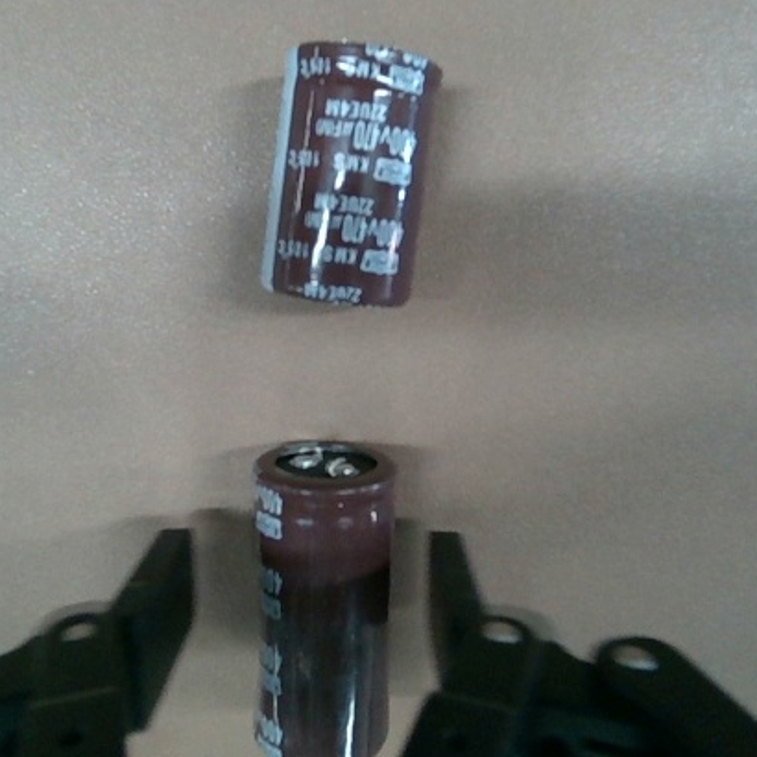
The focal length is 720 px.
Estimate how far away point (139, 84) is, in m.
0.153
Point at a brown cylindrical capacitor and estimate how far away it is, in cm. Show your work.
Location: (324, 493)
Edge pixels: (263, 599), (386, 599)
Apparent size = 386 - 263 = 123 px
Real size ≈ 2.5 cm
Distance from the camera = focal length * real size / apparent size = 720 * 2.5 / 123 = 14.6 cm
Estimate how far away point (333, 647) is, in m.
0.140
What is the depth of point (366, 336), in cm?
16.0
